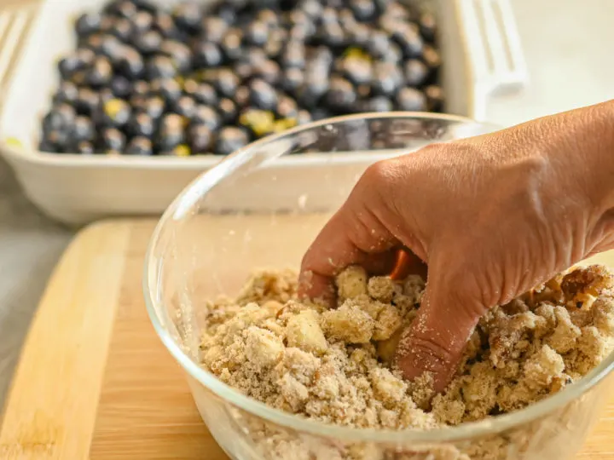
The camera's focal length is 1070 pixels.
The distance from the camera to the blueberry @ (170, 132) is 432 mm.
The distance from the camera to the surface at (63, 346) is 332 mm.
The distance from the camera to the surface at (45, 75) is 456 mm.
